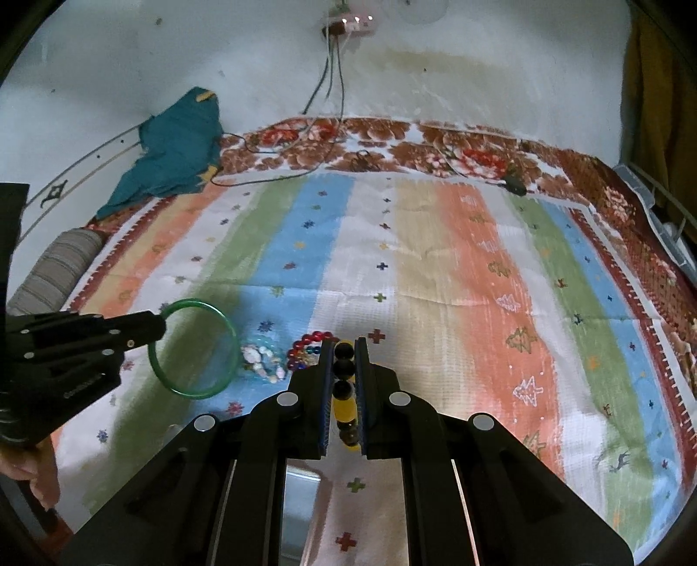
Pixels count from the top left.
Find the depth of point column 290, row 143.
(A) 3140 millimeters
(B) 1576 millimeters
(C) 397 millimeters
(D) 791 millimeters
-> D
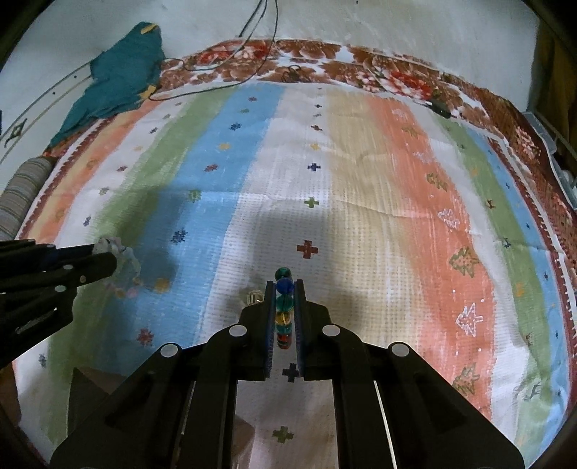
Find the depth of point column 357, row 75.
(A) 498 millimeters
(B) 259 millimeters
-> A
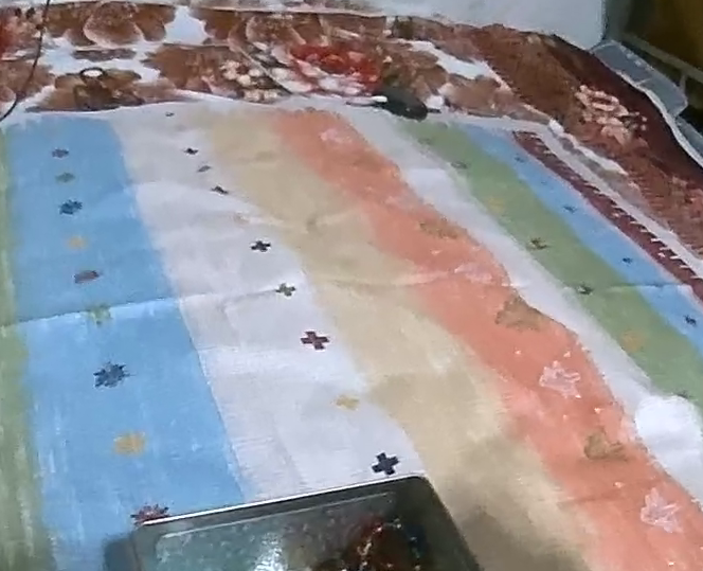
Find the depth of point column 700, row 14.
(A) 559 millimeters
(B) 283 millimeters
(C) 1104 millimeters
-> C
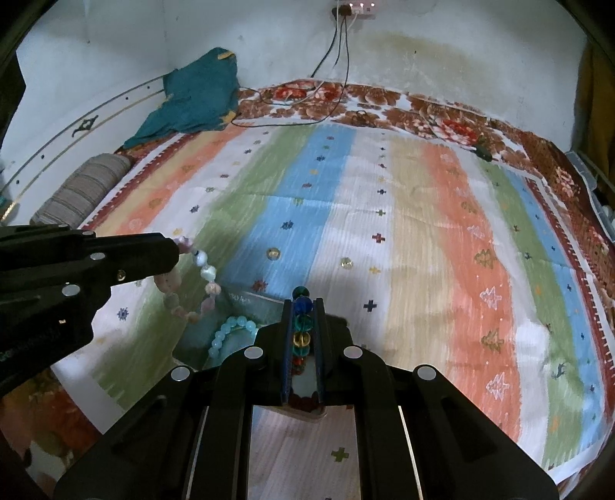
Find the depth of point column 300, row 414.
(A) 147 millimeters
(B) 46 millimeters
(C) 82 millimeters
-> A
